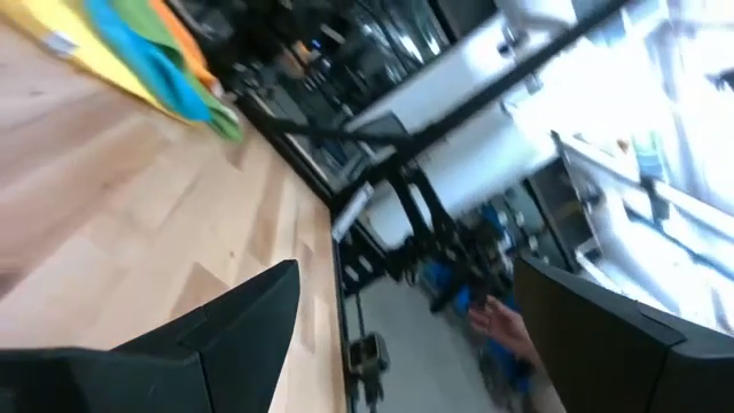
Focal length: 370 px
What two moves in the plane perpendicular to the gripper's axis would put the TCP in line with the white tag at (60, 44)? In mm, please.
Left 295 millimeters and up 84 millimeters
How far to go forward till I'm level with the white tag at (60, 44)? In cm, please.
Roughly 27.0 centimeters
